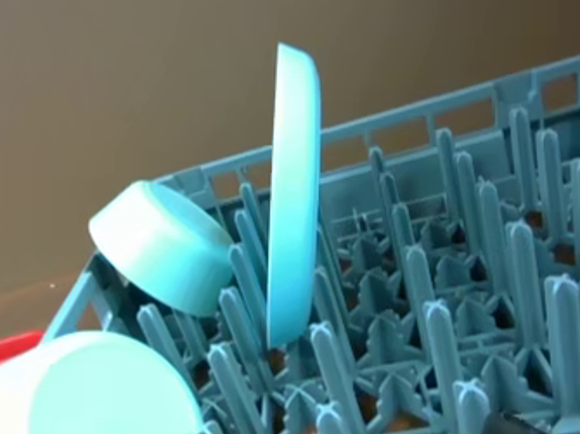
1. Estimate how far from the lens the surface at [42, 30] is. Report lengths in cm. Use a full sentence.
The distance from the camera to the surface at [42, 30] is 53.3 centimeters.
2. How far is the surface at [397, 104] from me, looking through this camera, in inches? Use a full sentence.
The surface at [397, 104] has a depth from the camera of 23.6 inches.
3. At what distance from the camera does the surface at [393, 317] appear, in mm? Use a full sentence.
From the viewpoint of this photo, the surface at [393, 317] is 382 millimeters away.
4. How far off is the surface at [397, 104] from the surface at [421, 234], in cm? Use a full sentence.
The real-world distance between the surface at [421, 234] and the surface at [397, 104] is approximately 18.2 centimeters.
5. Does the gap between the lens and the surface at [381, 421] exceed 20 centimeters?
yes
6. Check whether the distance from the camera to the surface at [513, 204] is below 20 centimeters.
no
